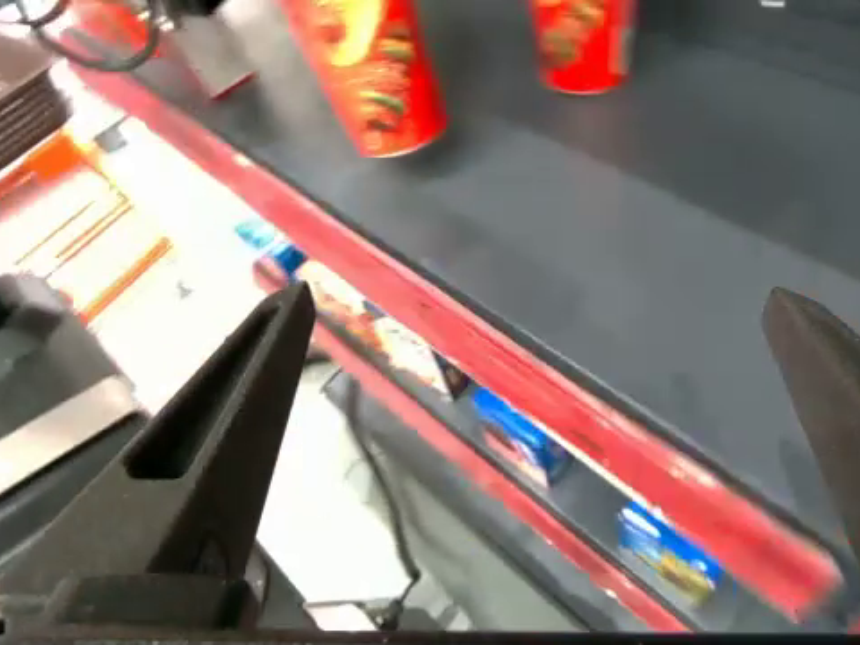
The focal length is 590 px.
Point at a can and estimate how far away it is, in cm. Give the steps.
Position in the image: (584, 27)
Edge pixels: (540, 47), (629, 47)
Size in pixels = 629 - 540 = 89 px
True size ≈ 6.4 cm
Distance = focal length · true size / size in pixels = 590 · 6.4 / 89 = 42.4 cm
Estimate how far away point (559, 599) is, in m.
1.076
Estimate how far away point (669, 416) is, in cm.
29.6
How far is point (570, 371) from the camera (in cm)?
32.0
